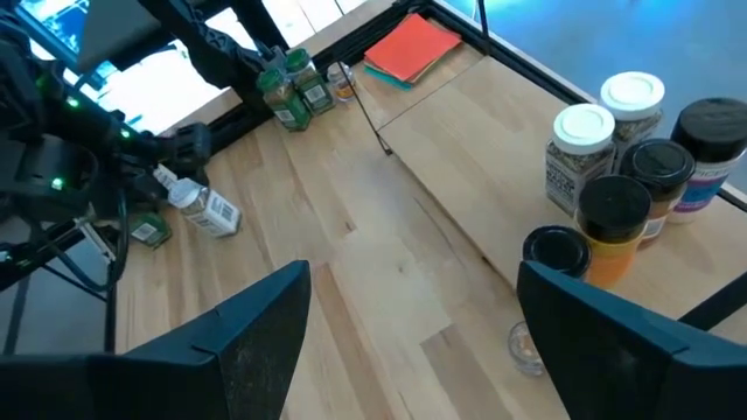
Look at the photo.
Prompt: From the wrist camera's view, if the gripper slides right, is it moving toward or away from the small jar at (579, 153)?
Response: Toward.

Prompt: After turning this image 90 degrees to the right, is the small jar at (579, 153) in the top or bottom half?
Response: Bottom.

